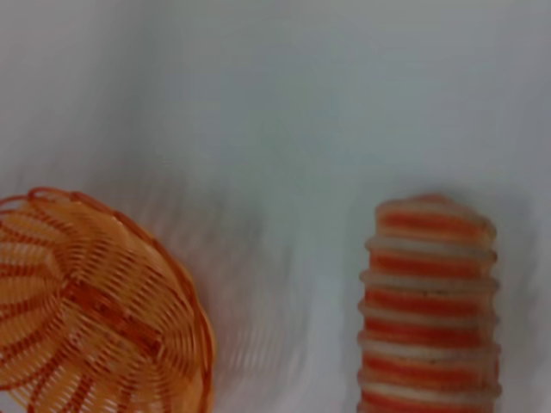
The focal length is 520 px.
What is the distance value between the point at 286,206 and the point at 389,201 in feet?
0.22

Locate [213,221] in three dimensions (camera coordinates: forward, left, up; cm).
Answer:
(31.5, 4.1, -0.8)

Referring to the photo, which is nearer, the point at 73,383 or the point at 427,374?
the point at 427,374

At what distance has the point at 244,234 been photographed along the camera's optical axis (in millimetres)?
307

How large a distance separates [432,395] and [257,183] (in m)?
0.15

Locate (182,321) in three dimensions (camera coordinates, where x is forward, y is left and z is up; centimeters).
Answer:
(30.2, 5.7, -6.6)

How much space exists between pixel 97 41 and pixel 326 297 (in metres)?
0.24

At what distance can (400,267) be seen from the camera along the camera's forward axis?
238 mm

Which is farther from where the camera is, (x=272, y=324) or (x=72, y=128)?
(x=72, y=128)

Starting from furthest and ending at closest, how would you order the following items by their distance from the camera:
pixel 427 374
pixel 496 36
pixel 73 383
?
pixel 73 383 > pixel 496 36 > pixel 427 374

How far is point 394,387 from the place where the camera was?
0.767 ft

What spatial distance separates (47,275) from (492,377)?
26.9cm

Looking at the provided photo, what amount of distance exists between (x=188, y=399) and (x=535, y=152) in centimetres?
22.6

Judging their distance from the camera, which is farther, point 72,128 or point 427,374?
point 72,128

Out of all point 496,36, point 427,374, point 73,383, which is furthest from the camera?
point 73,383

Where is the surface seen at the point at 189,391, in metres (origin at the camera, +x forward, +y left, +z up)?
(0.299, 0.052, -0.105)

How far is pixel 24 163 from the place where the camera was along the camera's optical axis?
1.227 feet

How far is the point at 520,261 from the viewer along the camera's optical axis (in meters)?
0.25

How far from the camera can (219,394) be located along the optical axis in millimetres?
301

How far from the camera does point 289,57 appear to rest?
1.012ft

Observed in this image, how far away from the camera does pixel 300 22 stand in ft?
1.01

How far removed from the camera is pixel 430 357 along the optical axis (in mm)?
227

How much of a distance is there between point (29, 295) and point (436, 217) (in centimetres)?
25.7
